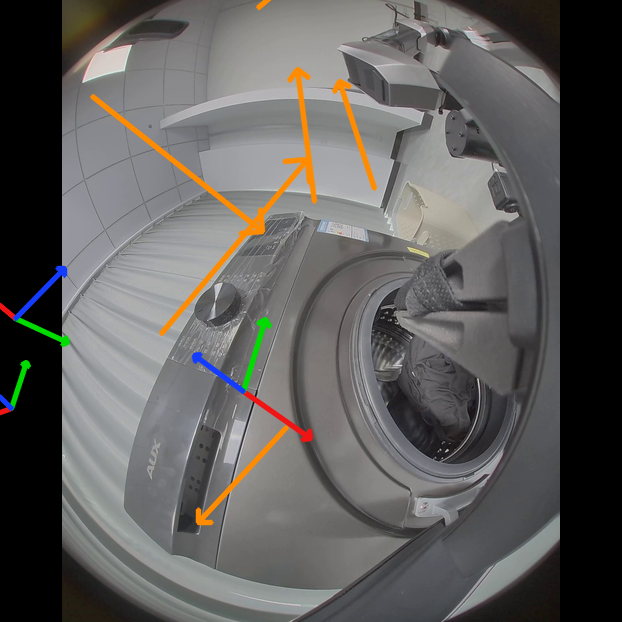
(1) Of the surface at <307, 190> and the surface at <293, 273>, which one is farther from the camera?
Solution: the surface at <307, 190>
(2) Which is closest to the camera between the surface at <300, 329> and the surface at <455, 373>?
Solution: the surface at <300, 329>
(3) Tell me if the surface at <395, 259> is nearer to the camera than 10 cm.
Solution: nope
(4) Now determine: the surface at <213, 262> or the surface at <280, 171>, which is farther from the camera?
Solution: the surface at <280, 171>
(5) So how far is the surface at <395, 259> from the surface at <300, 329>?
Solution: approx. 24.7 cm
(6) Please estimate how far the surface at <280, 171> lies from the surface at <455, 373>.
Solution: approx. 290.4 cm
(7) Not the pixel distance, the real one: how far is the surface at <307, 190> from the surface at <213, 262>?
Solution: approx. 193.0 cm
